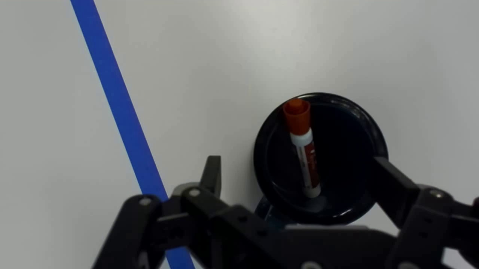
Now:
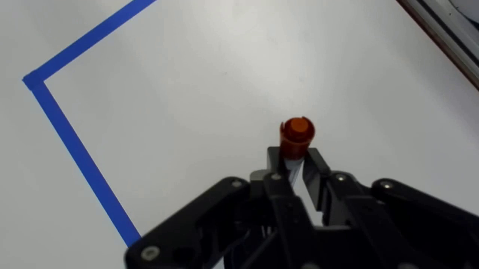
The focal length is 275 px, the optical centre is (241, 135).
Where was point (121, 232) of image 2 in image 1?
[112, 107]
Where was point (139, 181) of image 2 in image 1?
[151, 50]
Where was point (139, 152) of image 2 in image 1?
[160, 15]
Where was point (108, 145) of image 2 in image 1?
out of view
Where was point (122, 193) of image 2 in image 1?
[125, 59]
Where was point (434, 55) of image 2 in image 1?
out of view
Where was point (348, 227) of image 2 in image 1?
on the gripper
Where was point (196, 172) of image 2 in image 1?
[227, 58]
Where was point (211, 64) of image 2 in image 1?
out of view
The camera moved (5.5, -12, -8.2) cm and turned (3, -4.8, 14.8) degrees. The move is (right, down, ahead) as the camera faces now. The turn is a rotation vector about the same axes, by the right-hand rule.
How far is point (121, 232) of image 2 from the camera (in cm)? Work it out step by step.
In image 1: (112, 107)
Lens distortion: small
With the camera's turn undone = (112, 107) rotated by (-3, 4.8, -14.8) degrees = (138, 152)
Parallax in y = 152 - 232 = -80 px
Pixels from centre = 152 - 135 = 17 px
Depth = (focal length × move down - pixels from centre × move ahead) / parallax = (275 × (-12) - 17 × (-8.2)) / (-80) = (-3300 - (-139.4)) / (-80) = -3160.6 / (-80) = 39.5 cm
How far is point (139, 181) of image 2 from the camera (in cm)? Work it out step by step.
In image 1: (151, 50)
Lens distortion: small
With the camera's turn undone = (151, 50) rotated by (-3, 4.8, -14.8) degrees = (161, 89)
Parallax in y = 89 - 181 = -92 px
Pixels from centre = 89 - 135 = -46 px
Depth = (focal length × move down - pixels from centre × move ahead) / parallax = (275 × (-12) - (-46) × (-8.2)) / (-92) = (-3300 - 377.2) / (-92) = -3677.2 / (-92) = 40.0 cm
